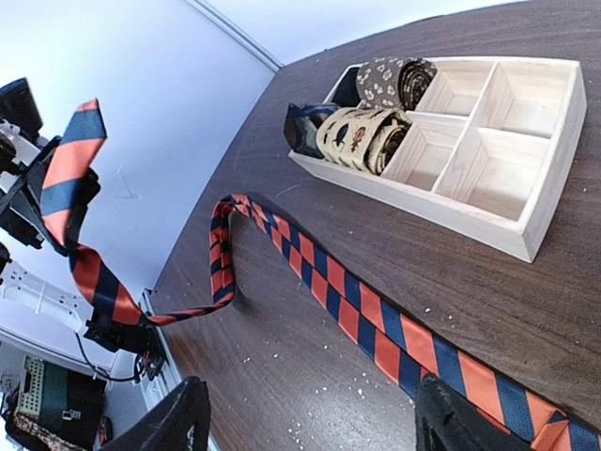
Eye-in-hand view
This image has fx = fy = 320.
<question>Say the move that gets the fingers lined up with the small roll at (389, 82). (Unit: centimeters)</question>
<answer>8.0cm right and 10.0cm up</answer>
<question>Say the move that gets the fingers lined up with the wooden tray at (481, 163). (Unit: centimeters)</question>
<answer>15.3cm right and 3.5cm up</answer>
<question>Would the gripper still be short of the wooden tray after advancing 10cm in the direction it points?</question>
<answer>yes</answer>
